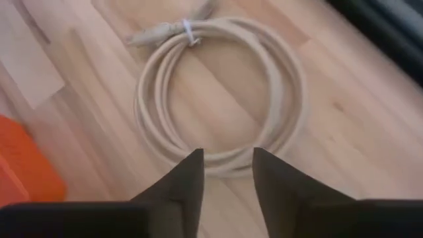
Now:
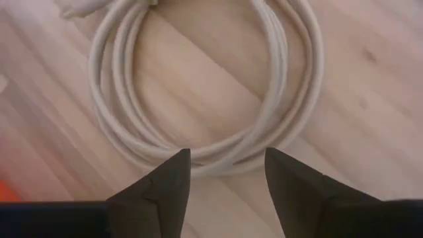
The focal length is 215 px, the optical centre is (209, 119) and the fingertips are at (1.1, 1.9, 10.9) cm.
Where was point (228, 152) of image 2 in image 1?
[231, 160]
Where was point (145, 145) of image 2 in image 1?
[171, 147]
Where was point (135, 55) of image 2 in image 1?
[170, 80]
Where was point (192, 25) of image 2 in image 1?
[215, 64]
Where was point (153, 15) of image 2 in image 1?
[187, 53]
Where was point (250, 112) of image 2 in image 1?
[250, 132]
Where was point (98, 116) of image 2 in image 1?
[138, 122]
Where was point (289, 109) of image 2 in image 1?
[279, 134]
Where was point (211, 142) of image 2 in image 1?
[220, 151]
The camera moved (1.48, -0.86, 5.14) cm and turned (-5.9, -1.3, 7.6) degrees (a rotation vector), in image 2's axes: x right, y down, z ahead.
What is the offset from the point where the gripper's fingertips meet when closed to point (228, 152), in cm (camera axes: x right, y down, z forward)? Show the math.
In image 1: (231, 160)
Lens distortion: small
Without the rotation = (231, 160) rotated by (5.9, 1.3, -7.6) degrees = (239, 134)
Shift in y = 134 - 152 = -18 px
Pixels from centre = 134 - 119 = 15 px
Depth = (focal length * move down - pixels from centre * move ahead) / shift = (215 * (-0.86) - 15 * 5.14) / (-18) = (-184.9 - 77.1) / (-18) = -262 / (-18) = 14.6 cm
Right of the camera = (x - centre x) * depth / focal length = (228 - 209) * 14.6 / 215 = 1.3 cm
Down from the camera = (y - centre y) * depth / focal length = (152 - 119) * 14.6 / 215 = 2.2 cm
From the fingertips = (right, down, depth) - fingertips = (1.3, 2.2, 14.6) - (1.1, 1.9, 10.9) = (0.2, 0.3, 3.7) cm
Is that point where the fingertips would close? no
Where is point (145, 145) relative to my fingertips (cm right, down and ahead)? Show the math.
In image 1: (171, 147)
Lens distortion: small
Without the rotation = (171, 147) rotated by (5.9, 1.3, -7.6) degrees = (179, 129)
Shift in x = 179 - 145 = 34 px
Pixels from centre = 179 - 209 = -30 px
Depth = (focal length * move right - pixels from centre * move ahead) / shift = (215 * 1.48 - (-30) * 5.14) / 34 = (318.2 - (-154.2)) / 34 = 472.4 / 34 = 13.9 cm
Right of the camera = (x - centre x) * depth / focal length = (145 - 209) * 13.9 / 215 = -4.1 cm
Down from the camera = (y - centre y) * depth / focal length = (145 - 119) * 13.9 / 215 = 1.7 cm
From the fingertips = (right, down, depth) - fingertips = (-4.1, 1.7, 13.9) - (1.1, 1.9, 10.9) = (-5.2, -0.2, 3.0) cm
Is that point where the fingertips would close? no
